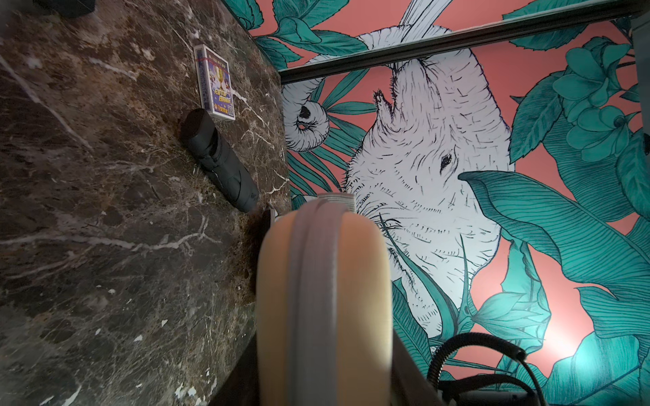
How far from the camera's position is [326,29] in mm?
591

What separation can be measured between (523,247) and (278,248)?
0.84 m

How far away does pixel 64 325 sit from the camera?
0.555ft

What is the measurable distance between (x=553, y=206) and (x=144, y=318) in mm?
925

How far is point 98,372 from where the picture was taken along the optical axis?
0.616ft

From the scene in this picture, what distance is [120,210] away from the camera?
215 millimetres

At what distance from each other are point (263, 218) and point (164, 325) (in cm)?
24.4

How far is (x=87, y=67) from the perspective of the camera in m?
0.20

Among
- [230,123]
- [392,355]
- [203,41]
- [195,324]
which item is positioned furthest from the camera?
[230,123]

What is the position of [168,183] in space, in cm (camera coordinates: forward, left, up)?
(27.0, 17.9, 1.5)

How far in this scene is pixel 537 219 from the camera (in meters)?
0.64

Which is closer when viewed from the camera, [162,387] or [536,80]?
[162,387]

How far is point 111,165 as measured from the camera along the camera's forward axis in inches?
8.30

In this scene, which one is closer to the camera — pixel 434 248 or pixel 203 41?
pixel 203 41

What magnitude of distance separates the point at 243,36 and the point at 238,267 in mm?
447

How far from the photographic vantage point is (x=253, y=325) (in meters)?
0.43

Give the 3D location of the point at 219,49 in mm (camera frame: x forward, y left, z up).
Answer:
(394, 172, 239)
